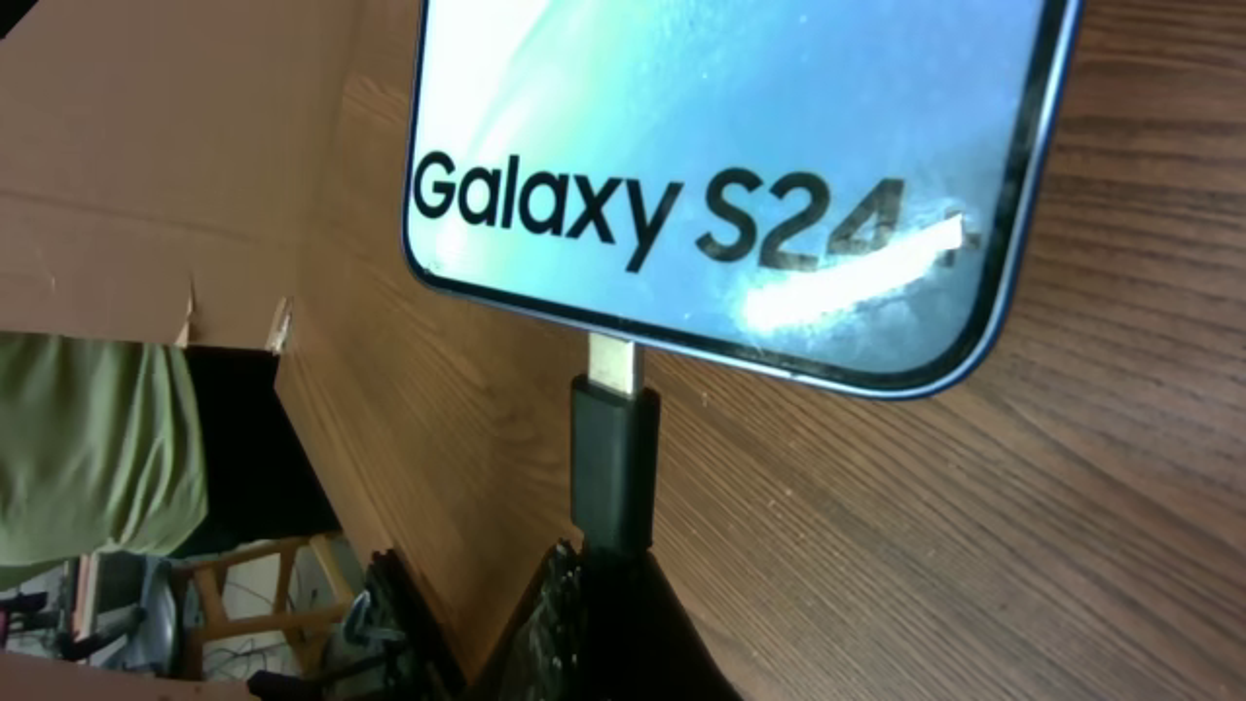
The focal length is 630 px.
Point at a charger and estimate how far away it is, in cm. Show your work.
Pixel: (612, 468)
Endpoints: (571, 443), (657, 443)
Apparent size = 657 - 571 = 86 px
Physical size ≈ 1.2 cm
Distance = focal length · physical size / apparent size = 630 · 1.2 / 86 = 8.8 cm
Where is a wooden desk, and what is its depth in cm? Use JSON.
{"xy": [1091, 485], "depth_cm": 21.3}
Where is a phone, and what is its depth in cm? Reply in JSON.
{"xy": [740, 135], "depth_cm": 5.9}
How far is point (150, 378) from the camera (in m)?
0.721
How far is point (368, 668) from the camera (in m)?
0.489
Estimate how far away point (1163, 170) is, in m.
0.205
